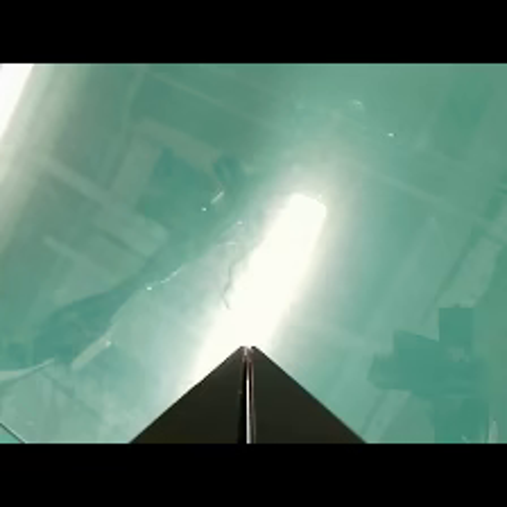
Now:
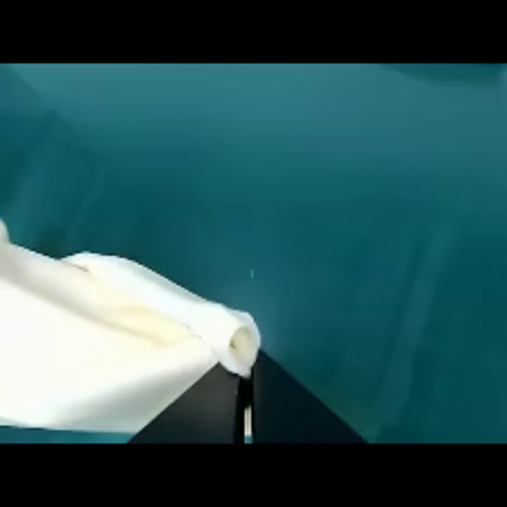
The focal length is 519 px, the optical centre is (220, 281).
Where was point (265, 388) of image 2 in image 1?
on the gripper
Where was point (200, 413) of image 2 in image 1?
on the gripper
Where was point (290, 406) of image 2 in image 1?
on the gripper
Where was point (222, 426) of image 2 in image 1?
on the gripper
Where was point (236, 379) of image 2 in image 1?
on the gripper
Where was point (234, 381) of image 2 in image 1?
on the gripper
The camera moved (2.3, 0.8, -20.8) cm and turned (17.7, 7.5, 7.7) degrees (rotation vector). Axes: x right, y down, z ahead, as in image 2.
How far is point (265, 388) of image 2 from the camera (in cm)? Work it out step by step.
Match in image 1: it moves with the camera, so can't triangulate
Estimated depth ~ 13.2 cm
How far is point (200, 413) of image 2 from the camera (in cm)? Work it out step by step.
Match in image 1: it moves with the camera, so can't triangulate
Estimated depth ~ 11.7 cm
